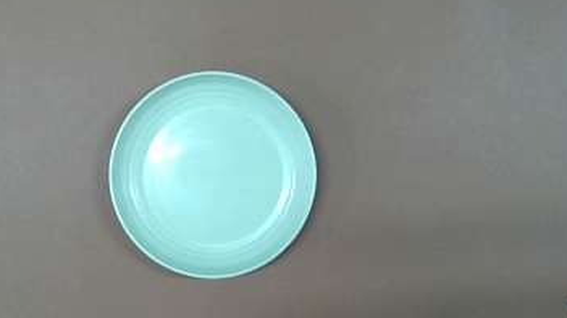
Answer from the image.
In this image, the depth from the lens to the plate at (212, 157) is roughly 0.622 metres.
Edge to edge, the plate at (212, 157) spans 0.199 metres.
